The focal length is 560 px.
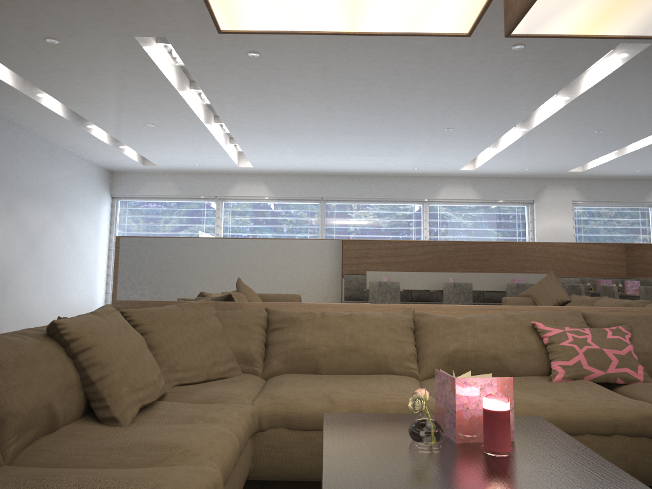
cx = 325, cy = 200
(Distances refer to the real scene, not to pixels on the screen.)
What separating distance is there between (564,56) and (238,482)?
3879 mm

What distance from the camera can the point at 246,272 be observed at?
284 centimetres

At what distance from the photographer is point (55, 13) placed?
3691mm

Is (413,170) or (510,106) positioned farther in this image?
(413,170)

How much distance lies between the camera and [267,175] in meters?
9.46

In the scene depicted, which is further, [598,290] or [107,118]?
[107,118]

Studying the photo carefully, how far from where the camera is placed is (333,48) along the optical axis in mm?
4198

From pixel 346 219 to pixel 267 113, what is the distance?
12.9ft

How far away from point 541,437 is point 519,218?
8524 mm

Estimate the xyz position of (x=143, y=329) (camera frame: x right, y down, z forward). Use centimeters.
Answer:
(-70, 50, 217)

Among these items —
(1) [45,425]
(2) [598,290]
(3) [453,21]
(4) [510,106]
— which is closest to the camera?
(1) [45,425]

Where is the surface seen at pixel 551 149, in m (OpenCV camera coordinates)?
(2.95, -0.67, 7.37)

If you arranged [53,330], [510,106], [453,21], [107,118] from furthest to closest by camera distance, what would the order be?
[107,118] > [510,106] > [453,21] > [53,330]

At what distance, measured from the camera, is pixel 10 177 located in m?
6.44

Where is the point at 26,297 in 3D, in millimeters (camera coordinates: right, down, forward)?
(-3627, 1180, 6814)

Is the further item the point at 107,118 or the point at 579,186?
the point at 579,186

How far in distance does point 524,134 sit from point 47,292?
249 inches

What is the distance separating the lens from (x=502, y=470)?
1211mm

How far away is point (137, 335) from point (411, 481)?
1137 mm

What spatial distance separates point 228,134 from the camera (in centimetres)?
785

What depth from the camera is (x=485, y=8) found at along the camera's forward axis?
2261 mm

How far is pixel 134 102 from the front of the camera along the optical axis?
558 centimetres

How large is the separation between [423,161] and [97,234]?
5.21m
